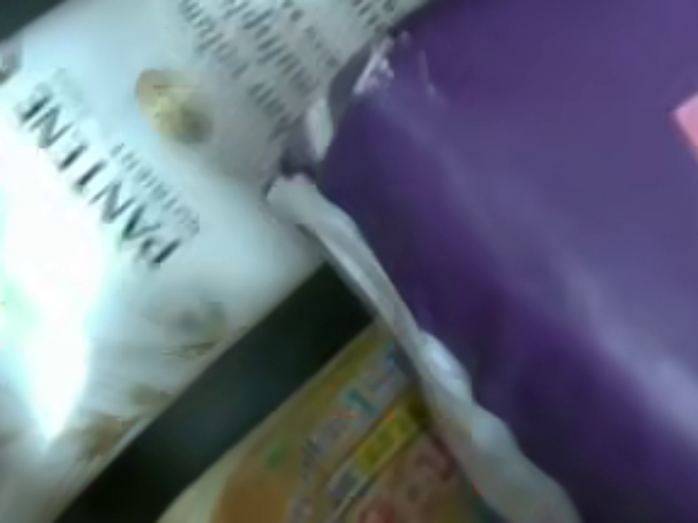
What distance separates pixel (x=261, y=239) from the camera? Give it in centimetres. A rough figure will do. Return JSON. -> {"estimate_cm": 13}
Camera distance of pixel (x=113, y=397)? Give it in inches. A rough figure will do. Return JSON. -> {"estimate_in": 5}
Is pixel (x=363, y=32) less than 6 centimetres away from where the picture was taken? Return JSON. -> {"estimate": false}
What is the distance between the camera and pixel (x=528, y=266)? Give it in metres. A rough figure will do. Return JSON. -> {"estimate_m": 0.07}
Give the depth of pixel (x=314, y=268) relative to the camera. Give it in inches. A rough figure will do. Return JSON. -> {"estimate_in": 5}
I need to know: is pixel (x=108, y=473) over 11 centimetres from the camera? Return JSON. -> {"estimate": true}
